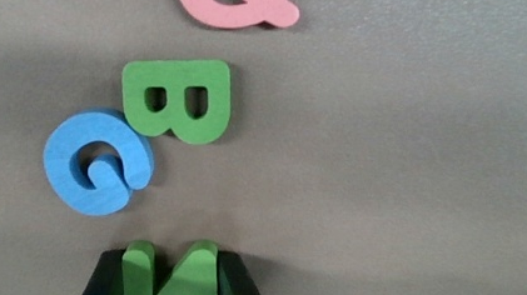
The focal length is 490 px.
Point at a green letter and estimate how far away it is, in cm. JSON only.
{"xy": [193, 280], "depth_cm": 14.6}
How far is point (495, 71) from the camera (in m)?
0.141
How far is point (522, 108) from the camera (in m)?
0.142
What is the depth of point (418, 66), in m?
0.142
